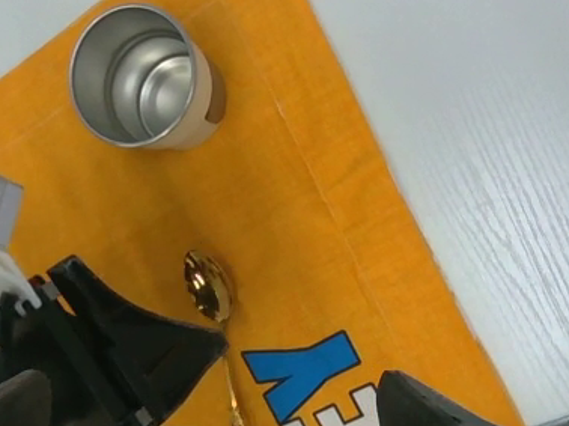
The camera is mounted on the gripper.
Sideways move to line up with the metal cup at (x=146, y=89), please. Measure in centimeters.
left 5.0
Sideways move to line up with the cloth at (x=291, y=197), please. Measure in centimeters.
right 4.8
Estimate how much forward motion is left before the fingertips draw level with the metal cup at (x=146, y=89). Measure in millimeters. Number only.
291
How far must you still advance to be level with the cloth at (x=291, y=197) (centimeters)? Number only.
22.1
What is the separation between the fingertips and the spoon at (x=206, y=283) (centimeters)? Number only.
24.5
